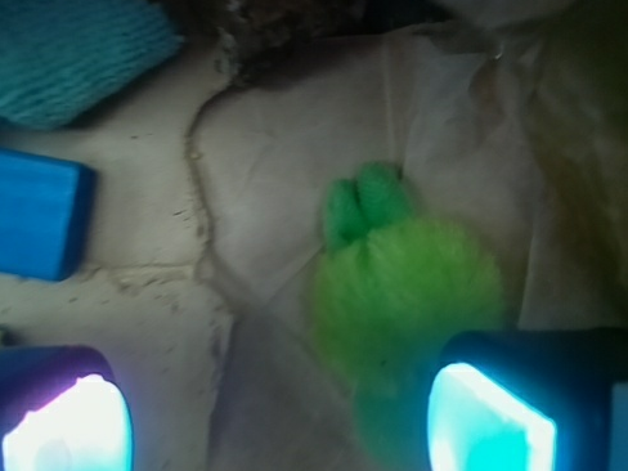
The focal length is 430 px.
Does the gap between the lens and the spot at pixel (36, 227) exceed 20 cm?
No.
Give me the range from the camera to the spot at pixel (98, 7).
8.7 cm.
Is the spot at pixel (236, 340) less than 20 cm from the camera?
Yes.
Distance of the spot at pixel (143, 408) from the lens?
11.6 cm.
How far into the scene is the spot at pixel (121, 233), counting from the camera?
11.3 cm.
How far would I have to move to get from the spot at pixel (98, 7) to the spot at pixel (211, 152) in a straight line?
4.4 cm.
